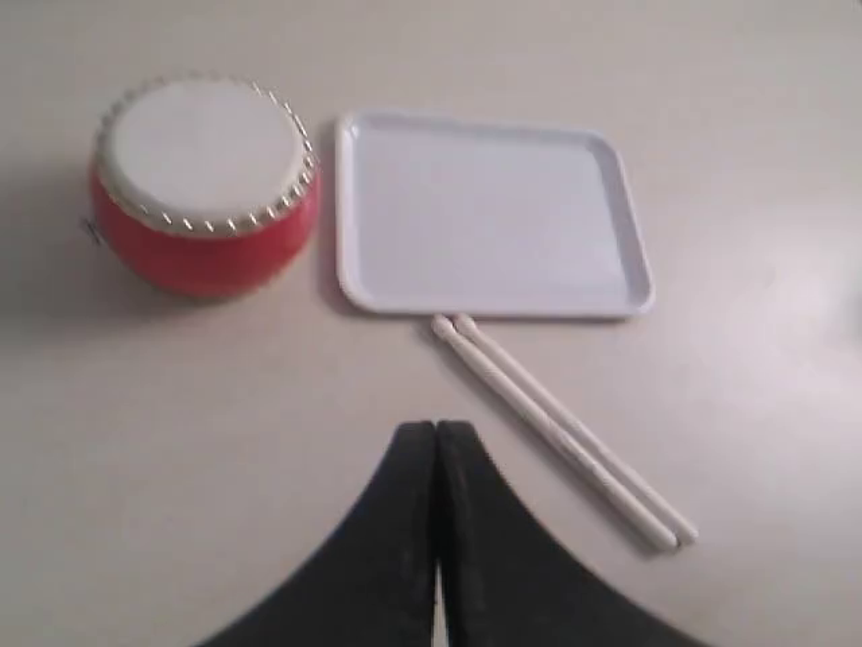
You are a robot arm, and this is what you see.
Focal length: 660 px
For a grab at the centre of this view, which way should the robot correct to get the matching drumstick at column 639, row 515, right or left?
right
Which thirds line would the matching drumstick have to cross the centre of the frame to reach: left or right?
left
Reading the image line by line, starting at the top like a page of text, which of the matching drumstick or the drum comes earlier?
the drum
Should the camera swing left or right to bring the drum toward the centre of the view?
left
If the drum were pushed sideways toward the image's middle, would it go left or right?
right
